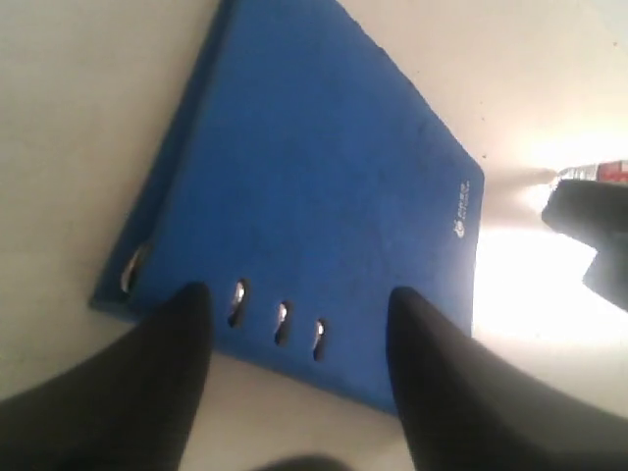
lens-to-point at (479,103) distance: 0.323 m
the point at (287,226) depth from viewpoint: 0.165 m
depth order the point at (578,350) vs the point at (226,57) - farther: The point at (578,350)
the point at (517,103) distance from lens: 0.372 m
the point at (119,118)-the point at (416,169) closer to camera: The point at (119,118)
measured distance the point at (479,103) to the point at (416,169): 0.121 m
